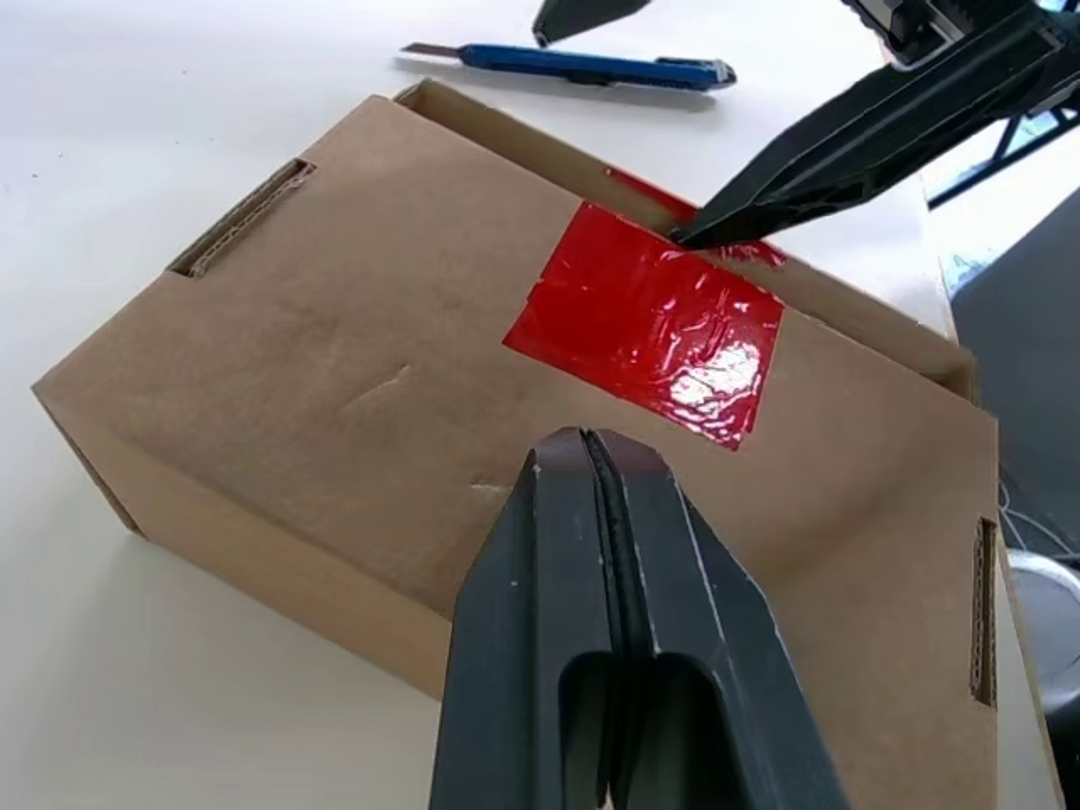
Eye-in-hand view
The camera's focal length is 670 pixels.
1. Check whether the red tape at (631, 313) measures more than 3.2 cm from side to side.
yes
2. Of the red tape at (631, 313) and the blue cutter, which lies nearer to the camera? Reply in plain English.
Closer: the red tape
3. How much distance separates the camera from the box? Reply in plain English.
About 9.9 cm from the camera.
